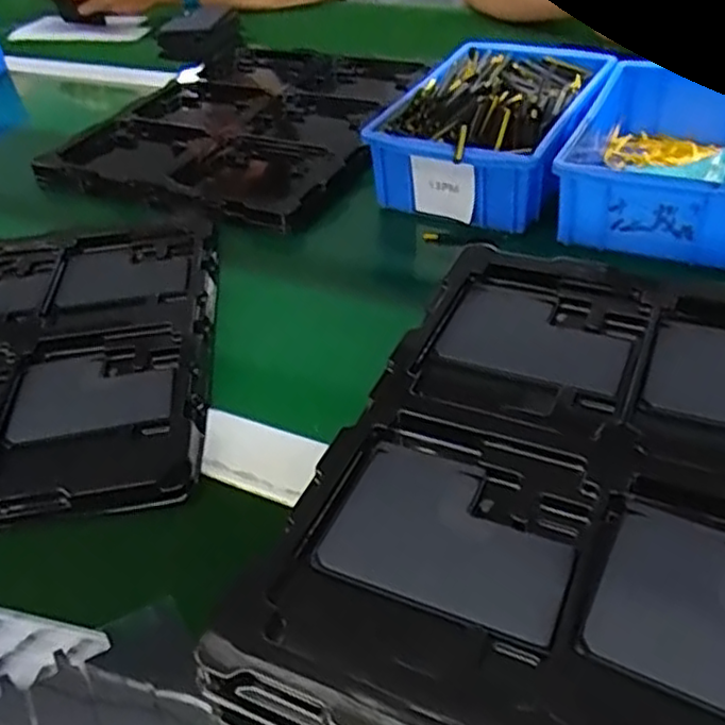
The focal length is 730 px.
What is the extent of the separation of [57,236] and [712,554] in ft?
1.64

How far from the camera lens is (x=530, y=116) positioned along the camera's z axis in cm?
53.5

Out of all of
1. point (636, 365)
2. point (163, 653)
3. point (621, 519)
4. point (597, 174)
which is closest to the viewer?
point (621, 519)

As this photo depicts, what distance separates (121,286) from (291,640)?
325 millimetres

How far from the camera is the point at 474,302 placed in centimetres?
40.3

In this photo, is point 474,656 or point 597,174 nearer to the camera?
point 474,656

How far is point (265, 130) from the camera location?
738mm

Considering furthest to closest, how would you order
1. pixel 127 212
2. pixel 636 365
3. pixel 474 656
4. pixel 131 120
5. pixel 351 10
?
pixel 351 10 > pixel 131 120 > pixel 127 212 > pixel 636 365 > pixel 474 656

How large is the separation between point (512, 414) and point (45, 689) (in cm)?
22.8

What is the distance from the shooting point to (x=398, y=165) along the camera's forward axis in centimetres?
55.9

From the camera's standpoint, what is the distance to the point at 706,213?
461mm

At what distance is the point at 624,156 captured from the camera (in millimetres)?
595

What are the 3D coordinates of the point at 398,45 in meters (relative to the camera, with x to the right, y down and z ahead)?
(0.054, -0.478, 1.106)

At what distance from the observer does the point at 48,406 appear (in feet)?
1.38

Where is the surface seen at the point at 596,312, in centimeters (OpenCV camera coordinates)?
(12.4, -2.7, 38.7)

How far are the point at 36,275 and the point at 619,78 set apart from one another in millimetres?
491

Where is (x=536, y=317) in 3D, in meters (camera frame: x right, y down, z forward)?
(0.093, -0.024, 0.392)

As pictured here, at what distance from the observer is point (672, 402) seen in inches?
13.12

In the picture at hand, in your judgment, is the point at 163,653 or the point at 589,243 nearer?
the point at 163,653

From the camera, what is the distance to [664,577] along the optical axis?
0.860 feet

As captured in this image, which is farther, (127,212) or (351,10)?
(351,10)

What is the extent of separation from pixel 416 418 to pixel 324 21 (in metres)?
0.90

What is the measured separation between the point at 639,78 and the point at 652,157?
0.258ft
